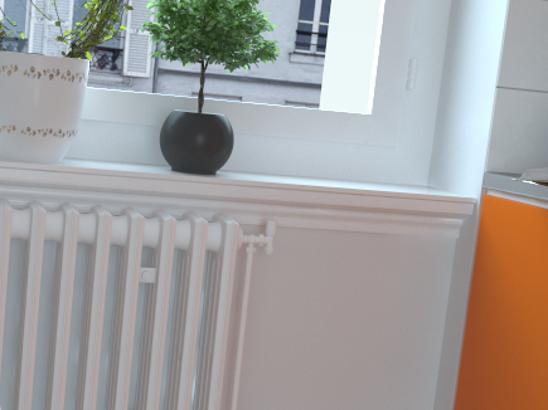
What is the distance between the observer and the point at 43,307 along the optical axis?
2.25 metres

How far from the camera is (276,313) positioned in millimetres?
2397

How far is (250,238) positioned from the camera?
2.28 m

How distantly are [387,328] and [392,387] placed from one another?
14cm

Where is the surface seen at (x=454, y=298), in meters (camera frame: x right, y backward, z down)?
(0.39, -2.48, 0.21)

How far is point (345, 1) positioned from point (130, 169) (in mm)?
647

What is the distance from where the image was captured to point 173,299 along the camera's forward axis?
233cm

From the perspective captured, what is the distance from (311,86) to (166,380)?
74 cm

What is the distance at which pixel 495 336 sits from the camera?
2.30 m

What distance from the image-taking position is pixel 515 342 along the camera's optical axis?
7.27ft

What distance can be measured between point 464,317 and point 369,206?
0.33m

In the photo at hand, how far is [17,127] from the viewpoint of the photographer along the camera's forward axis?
215cm

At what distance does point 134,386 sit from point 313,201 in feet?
1.77

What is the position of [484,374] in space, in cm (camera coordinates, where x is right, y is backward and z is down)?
(43, -233, 35)

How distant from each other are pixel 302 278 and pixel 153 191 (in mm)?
391

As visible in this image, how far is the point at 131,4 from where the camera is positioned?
239cm

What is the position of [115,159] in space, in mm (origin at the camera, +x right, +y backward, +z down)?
(-348, -2438, -101)

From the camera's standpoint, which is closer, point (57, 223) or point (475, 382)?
point (57, 223)

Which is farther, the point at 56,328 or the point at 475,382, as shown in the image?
the point at 475,382

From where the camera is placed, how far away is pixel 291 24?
2.50 meters

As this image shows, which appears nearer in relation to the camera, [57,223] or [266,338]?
[57,223]
